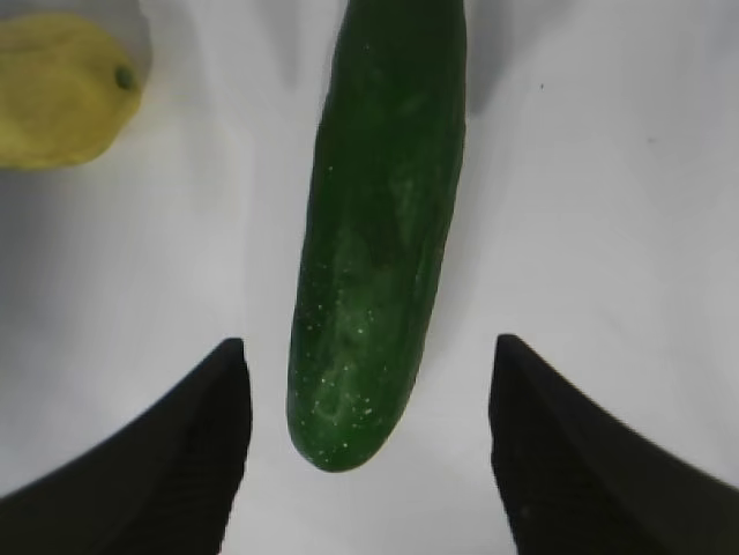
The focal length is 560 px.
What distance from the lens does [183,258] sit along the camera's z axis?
218mm

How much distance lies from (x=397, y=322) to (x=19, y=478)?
9.08 inches

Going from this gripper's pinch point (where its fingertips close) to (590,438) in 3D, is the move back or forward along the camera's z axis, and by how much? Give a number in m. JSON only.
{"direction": "back", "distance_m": 0.041}

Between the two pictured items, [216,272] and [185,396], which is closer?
[185,396]

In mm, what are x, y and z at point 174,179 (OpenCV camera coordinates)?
(-72, -28, 207)

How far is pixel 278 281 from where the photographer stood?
21.4cm

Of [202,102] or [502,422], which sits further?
[202,102]

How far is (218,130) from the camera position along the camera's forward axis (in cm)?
19.9

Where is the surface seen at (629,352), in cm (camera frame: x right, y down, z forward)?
(9.0, 3.3, 19.9)

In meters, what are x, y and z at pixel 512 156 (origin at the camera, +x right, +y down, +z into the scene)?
(0.045, -0.032, 0.184)

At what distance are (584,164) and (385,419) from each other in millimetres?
101

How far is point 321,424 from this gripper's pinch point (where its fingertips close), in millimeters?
56

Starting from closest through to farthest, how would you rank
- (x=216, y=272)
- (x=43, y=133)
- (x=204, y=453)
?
(x=204, y=453)
(x=43, y=133)
(x=216, y=272)

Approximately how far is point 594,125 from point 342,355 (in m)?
0.104

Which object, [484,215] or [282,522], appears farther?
[282,522]

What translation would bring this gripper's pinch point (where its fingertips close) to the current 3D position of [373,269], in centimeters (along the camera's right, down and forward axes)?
(0.2, -2.2, 2.9)

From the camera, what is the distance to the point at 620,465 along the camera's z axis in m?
0.073

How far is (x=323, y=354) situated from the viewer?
161 mm

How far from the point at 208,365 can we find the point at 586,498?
0.065m

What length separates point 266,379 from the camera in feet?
0.754

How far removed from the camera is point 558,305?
0.198m

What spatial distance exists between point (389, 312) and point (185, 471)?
0.081 m

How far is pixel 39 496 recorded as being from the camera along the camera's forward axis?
0.066 metres

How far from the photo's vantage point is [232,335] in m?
0.226

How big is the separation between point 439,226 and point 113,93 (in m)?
0.099

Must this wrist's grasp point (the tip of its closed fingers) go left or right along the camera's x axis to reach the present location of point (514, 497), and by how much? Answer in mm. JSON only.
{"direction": "right", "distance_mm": 27}

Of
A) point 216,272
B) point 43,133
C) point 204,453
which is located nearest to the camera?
point 204,453
